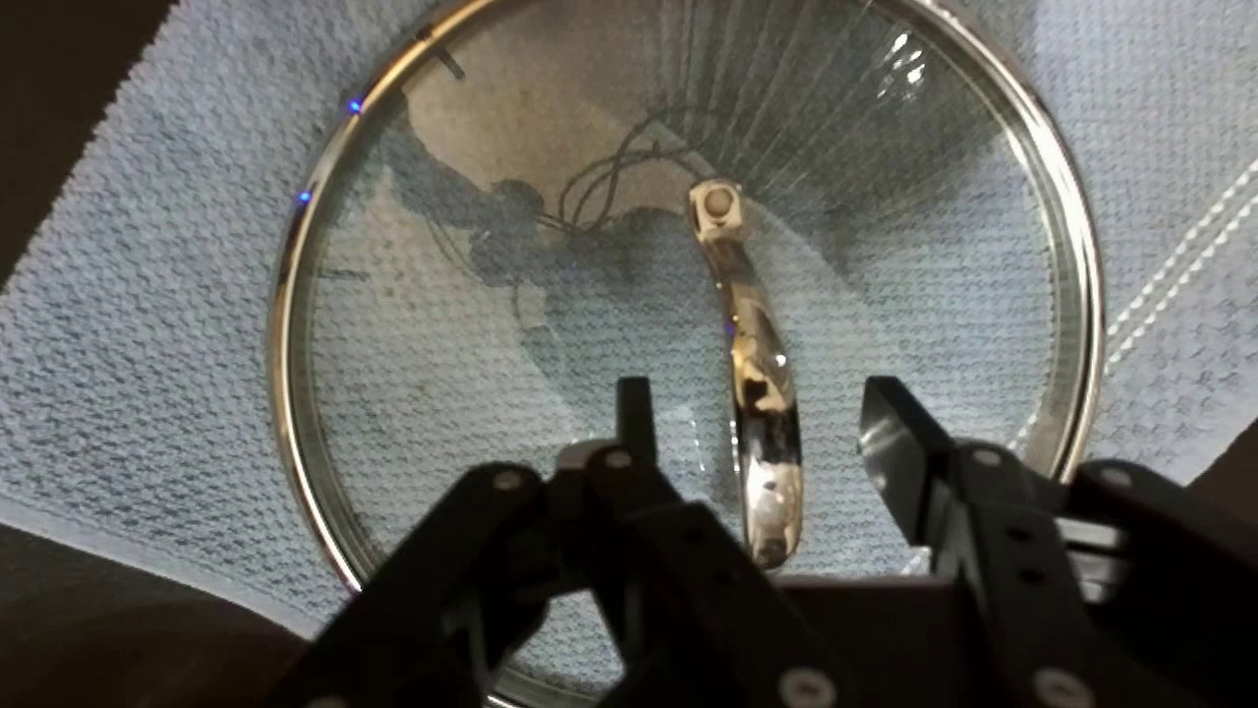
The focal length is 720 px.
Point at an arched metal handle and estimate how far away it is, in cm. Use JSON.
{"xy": [772, 434], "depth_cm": 16.7}
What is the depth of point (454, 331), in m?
0.217
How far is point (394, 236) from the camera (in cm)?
20.7
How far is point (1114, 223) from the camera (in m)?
0.230
